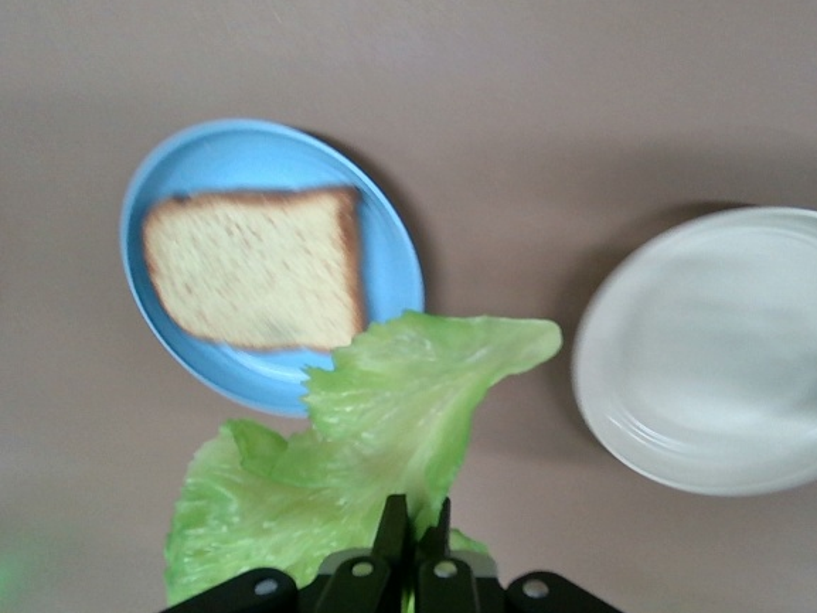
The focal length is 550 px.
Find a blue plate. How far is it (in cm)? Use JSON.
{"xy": [213, 159], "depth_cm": 32.8}
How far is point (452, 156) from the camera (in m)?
0.324
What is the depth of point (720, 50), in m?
0.281
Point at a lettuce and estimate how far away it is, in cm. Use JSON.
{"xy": [371, 440], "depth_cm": 16.7}
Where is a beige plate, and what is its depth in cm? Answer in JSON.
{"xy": [744, 350], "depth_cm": 35.0}
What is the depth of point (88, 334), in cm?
41.9
